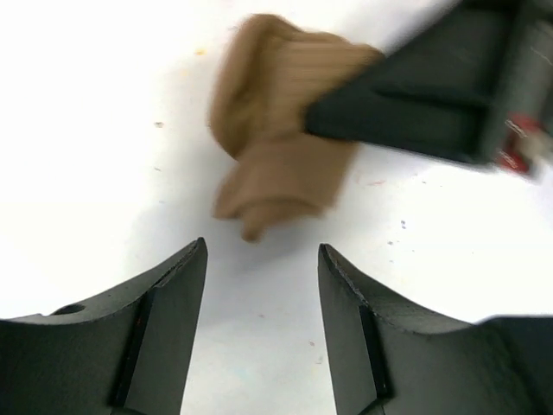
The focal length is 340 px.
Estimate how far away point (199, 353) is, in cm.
20.0
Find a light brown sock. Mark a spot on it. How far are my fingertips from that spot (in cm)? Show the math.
Where the fingertips would meet: pixel (261, 250), depth ≈ 14.9 cm
Light brown sock: pixel (287, 176), depth ≈ 15.8 cm
Ahead = object depth − fingertip depth = 15.8 − 14.9 = 0.9 cm
Right of the fingertips ≈ 1.2 cm
Down from the fingertips ≈ -3.3 cm
Total distance = √(ahead² + right² + down²) = √(0.9² + 1.2² + (-3.3)²) = 3.6 cm
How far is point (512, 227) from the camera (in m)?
0.28
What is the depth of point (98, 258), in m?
0.17
